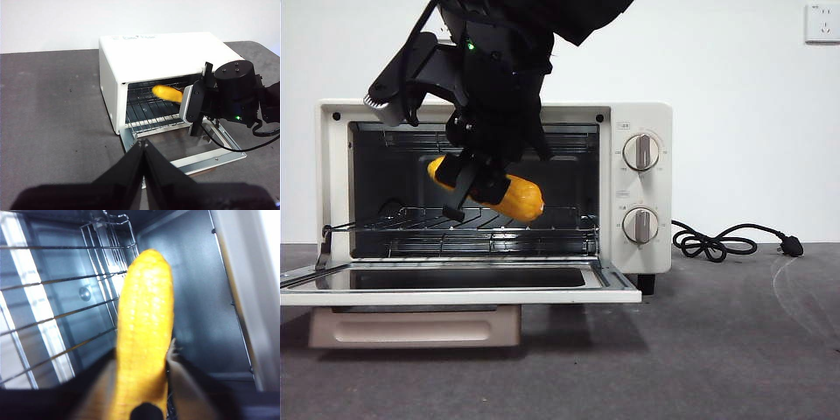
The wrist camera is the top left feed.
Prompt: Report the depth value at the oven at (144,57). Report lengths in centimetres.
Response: approximately 47.8 centimetres

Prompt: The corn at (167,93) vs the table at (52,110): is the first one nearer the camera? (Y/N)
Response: Y

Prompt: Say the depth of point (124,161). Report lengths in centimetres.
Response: approximately 9.7 centimetres

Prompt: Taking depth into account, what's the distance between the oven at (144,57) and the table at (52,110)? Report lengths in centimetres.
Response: approximately 32.1 centimetres

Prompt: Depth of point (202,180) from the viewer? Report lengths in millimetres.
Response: approximately 479 millimetres

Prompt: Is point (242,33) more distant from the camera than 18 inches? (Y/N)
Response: Y

